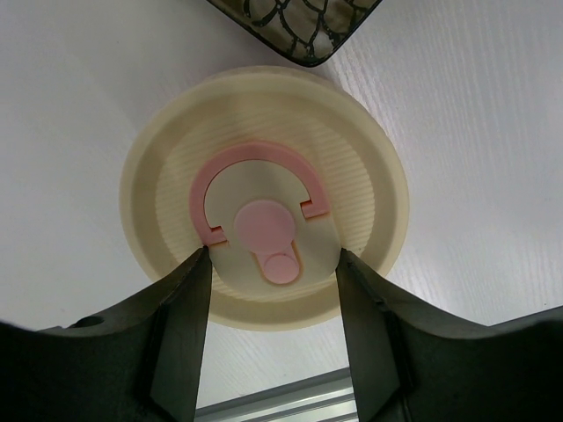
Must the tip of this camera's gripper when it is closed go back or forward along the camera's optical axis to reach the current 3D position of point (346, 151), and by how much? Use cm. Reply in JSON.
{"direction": "back", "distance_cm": 2.6}

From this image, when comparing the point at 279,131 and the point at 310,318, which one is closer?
the point at 279,131

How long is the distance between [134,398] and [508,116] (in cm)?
22.4

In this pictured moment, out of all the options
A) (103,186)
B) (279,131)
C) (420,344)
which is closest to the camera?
(420,344)

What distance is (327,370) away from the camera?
0.302 metres

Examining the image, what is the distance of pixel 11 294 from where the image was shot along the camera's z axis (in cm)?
26.1

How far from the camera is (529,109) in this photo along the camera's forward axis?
0.633 ft

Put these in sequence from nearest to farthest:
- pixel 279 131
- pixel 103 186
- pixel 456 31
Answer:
1. pixel 279 131
2. pixel 456 31
3. pixel 103 186

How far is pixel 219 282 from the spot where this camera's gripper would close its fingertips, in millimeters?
30

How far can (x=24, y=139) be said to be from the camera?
203 mm

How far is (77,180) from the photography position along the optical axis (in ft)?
0.706

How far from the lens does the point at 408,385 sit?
0.229ft

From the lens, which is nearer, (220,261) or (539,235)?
(220,261)

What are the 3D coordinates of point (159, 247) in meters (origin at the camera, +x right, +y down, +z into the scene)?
(-0.052, 0.014, 0.143)

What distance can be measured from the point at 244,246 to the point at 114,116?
0.121 metres

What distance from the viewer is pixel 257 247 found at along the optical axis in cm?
13.9

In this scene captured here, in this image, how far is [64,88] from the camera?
18.9 centimetres

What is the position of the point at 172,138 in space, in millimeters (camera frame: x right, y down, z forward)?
(-39, -27, 122)

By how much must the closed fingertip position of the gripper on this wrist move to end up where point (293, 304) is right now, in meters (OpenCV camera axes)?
(0.007, 0.022, 0.007)

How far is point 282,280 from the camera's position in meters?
0.146

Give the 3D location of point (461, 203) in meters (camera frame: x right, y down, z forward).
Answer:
(0.116, -0.007, 0.222)

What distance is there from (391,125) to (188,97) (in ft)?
0.415

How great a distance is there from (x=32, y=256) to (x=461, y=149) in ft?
0.979

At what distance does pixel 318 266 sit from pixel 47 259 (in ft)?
0.692

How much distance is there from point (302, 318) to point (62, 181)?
174 millimetres

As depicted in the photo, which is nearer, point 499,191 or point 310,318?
point 310,318

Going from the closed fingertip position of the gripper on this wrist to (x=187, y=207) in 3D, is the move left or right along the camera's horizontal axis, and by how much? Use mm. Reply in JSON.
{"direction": "left", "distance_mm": 36}
